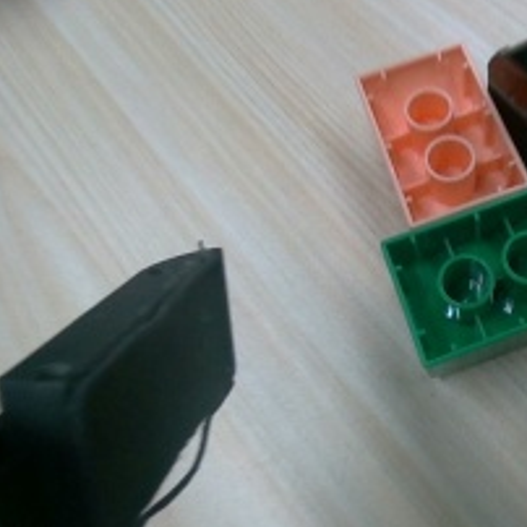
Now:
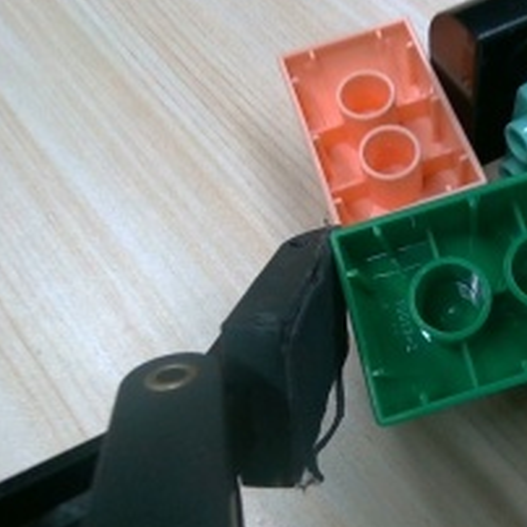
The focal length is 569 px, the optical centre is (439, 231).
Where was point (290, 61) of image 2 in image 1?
[365, 80]
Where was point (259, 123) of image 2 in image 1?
[334, 131]
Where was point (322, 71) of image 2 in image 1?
[391, 88]
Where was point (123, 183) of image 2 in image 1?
[224, 182]
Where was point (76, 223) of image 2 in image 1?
[187, 215]
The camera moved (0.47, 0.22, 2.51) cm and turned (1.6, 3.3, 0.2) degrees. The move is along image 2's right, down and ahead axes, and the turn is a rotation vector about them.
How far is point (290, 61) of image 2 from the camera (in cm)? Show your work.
Match in image 1: (365, 80)
Lens distortion: small
Without the rotation = (365, 80) rotated by (-1.6, -3.3, -0.2) degrees = (332, 96)
Disparity in x = 332 - 290 = 42 px
Pixels from centre = 332 - 439 = -107 px
Depth = (focal length * move right - pixels from centre * move ahead) / disparity = (569 * 0.47 - (-107) * 2.51) / 42 = (267.43 - (-268.57)) / 42 = 536 / 42 = 12.8 cm
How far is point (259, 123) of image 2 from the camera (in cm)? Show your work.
Match in image 1: (334, 131)
Lens distortion: small
Without the rotation = (334, 131) rotated by (-1.6, -3.3, -0.2) degrees = (300, 147)
Disparity in x = 300 - 259 = 41 px
Pixels from centre = 300 - 439 = -139 px
Depth = (focal length * move right - pixels from centre * move ahead) / disparity = (569 * 0.47 - (-139) * 2.51) / 41 = (267.43 - (-348.89)) / 41 = 616.32 / 41 = 15.0 cm
